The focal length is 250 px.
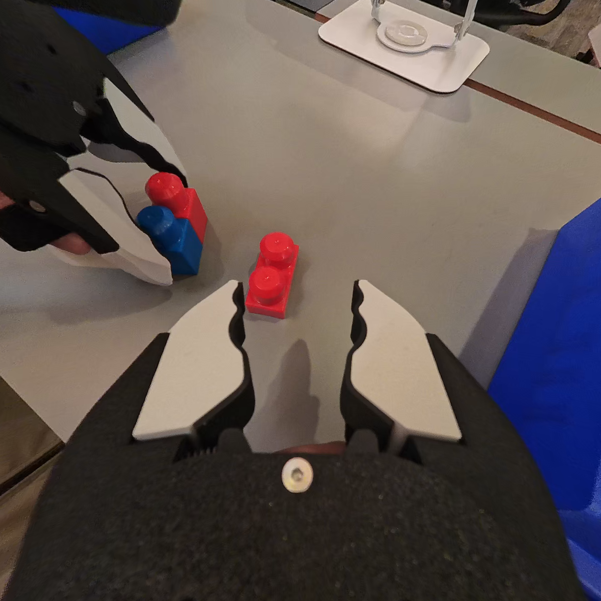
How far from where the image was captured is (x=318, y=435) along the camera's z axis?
18.1 cm

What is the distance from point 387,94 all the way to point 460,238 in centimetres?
23.2

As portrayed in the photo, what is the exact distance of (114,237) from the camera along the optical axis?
145 mm

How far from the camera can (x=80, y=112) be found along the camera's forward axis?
0.13m

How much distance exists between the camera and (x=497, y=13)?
3.594 ft

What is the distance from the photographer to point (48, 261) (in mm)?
223

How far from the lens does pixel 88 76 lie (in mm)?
137

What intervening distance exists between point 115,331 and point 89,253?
0.232 ft

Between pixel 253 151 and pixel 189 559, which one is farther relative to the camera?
pixel 253 151

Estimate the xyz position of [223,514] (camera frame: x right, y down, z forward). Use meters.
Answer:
(-0.014, 0.037, 0.044)

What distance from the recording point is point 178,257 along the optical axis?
198mm

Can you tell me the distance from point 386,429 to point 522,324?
22.0 centimetres

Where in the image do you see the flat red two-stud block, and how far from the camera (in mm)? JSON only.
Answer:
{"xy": [271, 283], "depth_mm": 182}

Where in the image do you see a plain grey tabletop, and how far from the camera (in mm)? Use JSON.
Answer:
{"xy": [357, 195], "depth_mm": 268}

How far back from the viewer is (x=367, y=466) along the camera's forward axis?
0.05m

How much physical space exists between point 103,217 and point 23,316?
0.14 m

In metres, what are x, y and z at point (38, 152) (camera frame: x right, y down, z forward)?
(-0.118, -0.067, 0.114)

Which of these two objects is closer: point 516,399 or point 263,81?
point 516,399

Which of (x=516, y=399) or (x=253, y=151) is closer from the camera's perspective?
(x=516, y=399)
